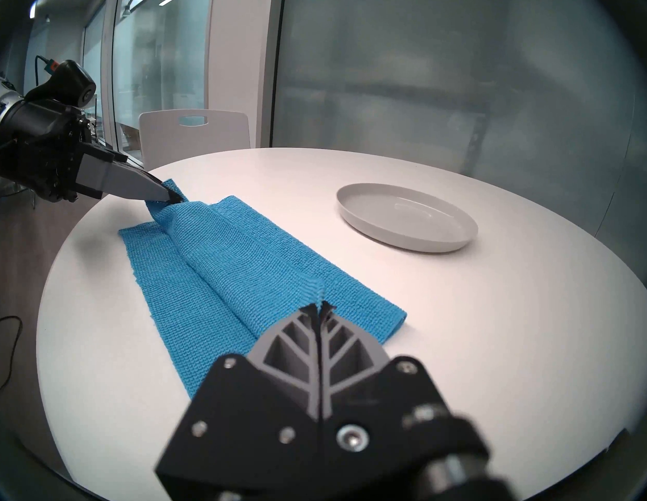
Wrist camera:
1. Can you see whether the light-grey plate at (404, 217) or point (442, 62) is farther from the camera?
point (442, 62)
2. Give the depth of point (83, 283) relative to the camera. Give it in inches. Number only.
6.2
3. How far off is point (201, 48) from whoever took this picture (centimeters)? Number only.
132.5
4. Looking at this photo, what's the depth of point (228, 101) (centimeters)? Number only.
124.3
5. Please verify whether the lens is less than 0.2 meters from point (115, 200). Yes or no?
no
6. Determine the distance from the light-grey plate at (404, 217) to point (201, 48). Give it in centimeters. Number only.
178.2
